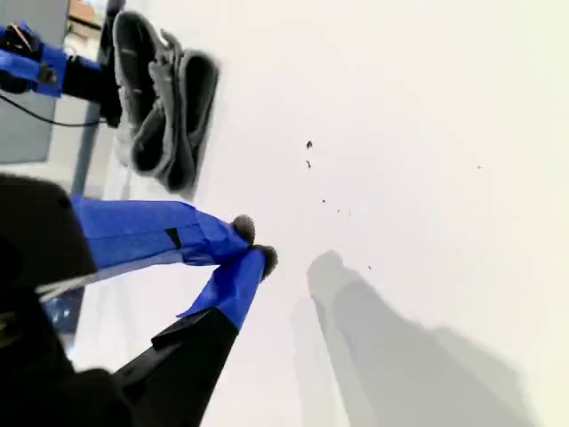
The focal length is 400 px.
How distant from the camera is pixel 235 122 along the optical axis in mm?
238

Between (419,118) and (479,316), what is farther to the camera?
(419,118)

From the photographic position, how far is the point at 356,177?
0.14 metres

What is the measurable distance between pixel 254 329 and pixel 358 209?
82 mm

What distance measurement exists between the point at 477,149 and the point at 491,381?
0.06 metres

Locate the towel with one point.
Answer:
[165, 107]

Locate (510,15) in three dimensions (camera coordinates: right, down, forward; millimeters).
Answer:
(58, -51, 104)

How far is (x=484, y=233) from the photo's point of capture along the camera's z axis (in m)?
0.10

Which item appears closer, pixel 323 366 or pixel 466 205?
pixel 466 205

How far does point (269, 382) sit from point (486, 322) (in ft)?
0.33

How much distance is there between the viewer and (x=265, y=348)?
0.17 metres

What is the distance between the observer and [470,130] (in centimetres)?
10.9

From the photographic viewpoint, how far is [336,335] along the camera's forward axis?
0.455 ft

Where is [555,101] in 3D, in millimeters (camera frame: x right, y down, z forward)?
(61, -25, 92)

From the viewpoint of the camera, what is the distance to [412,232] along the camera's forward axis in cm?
11.9

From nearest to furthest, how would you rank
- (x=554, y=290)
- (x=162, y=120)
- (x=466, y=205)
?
(x=554, y=290) < (x=466, y=205) < (x=162, y=120)

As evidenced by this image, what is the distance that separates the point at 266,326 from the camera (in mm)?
177
